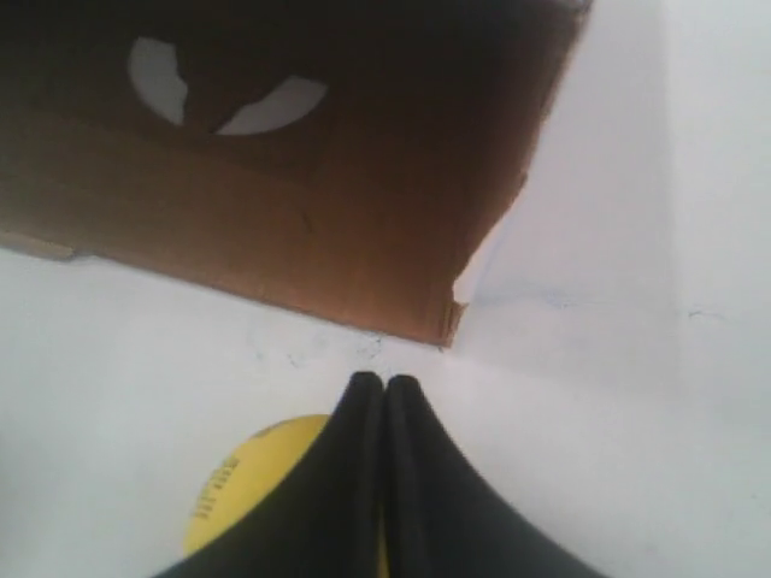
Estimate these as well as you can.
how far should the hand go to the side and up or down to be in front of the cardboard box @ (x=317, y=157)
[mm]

left by 23 / up by 31

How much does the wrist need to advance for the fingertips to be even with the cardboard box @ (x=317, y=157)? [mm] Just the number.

125

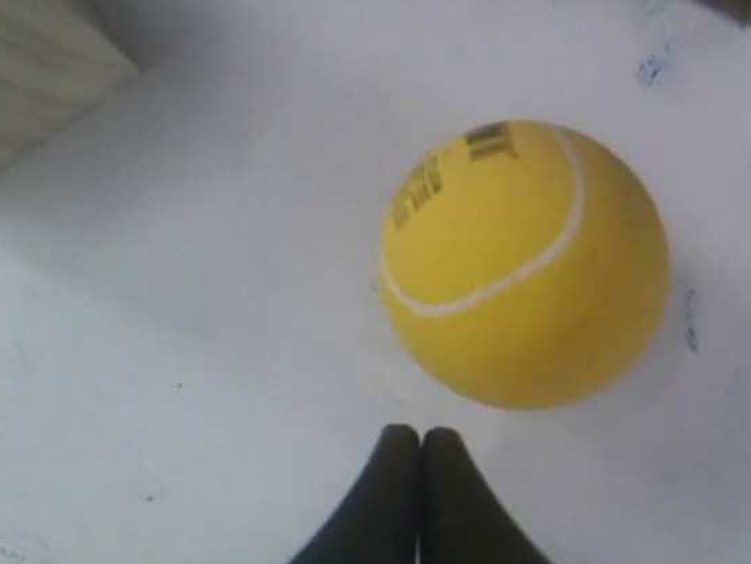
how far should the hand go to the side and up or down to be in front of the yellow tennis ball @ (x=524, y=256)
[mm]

right by 17 / up by 41

